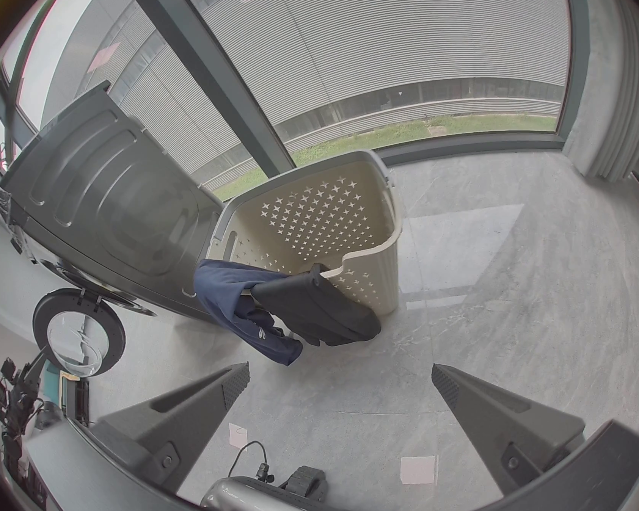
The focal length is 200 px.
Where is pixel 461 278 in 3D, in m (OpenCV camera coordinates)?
(0.401, 0.061, 0.471)

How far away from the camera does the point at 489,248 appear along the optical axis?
0.47m

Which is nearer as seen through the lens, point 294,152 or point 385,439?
point 385,439

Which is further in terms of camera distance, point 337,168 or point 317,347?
point 317,347

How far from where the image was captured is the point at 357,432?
14.98 inches

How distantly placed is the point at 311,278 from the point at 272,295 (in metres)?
0.08

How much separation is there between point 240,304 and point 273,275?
14.8 cm

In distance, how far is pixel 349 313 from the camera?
0.35 metres

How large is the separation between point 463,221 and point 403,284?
1.011ft

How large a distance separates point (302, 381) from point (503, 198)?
92.3 cm

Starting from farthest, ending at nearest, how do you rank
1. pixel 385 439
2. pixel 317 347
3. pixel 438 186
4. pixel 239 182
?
pixel 239 182 > pixel 438 186 > pixel 317 347 > pixel 385 439

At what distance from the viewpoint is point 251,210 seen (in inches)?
19.08

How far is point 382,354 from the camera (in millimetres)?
464

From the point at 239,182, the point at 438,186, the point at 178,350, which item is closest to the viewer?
the point at 438,186

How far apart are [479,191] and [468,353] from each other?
577mm

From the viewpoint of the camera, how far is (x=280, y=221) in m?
0.53

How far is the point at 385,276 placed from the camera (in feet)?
0.99

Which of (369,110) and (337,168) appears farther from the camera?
(369,110)

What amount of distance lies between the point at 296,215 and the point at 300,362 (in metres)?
0.42

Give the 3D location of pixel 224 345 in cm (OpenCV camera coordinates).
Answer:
(-37.7, 34.7, 68.5)

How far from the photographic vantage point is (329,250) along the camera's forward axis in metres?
0.66

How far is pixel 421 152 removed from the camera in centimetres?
74.5

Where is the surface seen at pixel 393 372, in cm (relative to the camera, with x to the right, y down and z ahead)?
(18.4, 29.9, 42.9)
